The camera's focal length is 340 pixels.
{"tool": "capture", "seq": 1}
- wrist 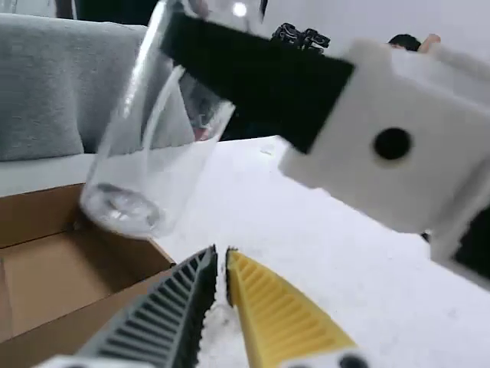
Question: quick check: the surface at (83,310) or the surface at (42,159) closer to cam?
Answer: Checking the surface at (83,310) against the surface at (42,159), the one with less depth is the surface at (83,310).

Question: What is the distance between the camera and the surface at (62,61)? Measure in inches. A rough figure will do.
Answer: The range from the camera to the surface at (62,61) is 16in.

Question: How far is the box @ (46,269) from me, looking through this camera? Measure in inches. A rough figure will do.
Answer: The box @ (46,269) sits 12in from the camera.

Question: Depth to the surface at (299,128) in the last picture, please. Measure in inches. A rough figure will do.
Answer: Along the camera's viewing axis, the surface at (299,128) in the last picture is 4in out.

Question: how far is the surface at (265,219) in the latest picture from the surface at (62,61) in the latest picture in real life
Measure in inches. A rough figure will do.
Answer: The distance of the surface at (62,61) in the latest picture from the surface at (265,219) in the latest picture is about 12in.

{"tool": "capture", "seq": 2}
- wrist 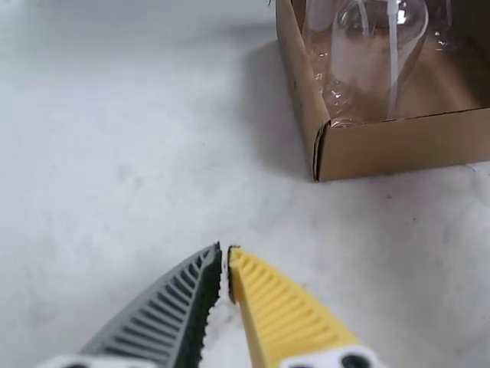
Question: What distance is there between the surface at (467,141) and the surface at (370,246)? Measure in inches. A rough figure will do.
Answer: The estimated distance from the surface at (370,246) to the surface at (467,141) is 3in.

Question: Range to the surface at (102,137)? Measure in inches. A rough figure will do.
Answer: Seen from the camera, the surface at (102,137) lies at a depth of 10in.

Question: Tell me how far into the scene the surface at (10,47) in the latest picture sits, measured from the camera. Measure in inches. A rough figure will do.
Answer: In camera coordinates, the surface at (10,47) in the latest picture has a depth of 12in.

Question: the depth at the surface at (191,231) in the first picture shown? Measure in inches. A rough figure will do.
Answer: Relative to the camera, the surface at (191,231) in the first picture shown sits at a depth of 15in.

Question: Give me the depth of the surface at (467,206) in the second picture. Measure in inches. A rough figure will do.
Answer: Measured from the camera, the surface at (467,206) in the second picture is 8in away.

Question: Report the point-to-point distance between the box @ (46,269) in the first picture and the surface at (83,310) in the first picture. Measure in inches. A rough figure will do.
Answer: The box @ (46,269) in the first picture and the surface at (83,310) in the first picture sit about 4in from each other.

